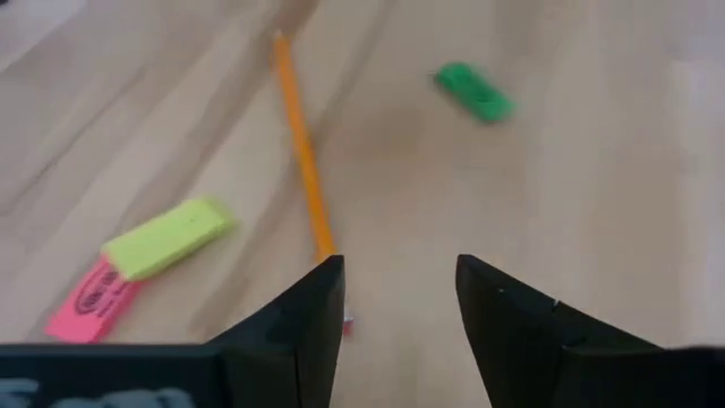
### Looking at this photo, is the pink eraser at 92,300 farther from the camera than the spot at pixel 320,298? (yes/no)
yes

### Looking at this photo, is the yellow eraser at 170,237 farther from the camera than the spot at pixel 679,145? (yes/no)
no

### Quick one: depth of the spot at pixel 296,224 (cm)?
The depth is 18 cm.

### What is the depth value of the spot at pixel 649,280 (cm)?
Roughly 17 cm.

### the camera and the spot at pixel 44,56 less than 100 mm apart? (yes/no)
no

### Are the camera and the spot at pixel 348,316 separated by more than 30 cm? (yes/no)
no

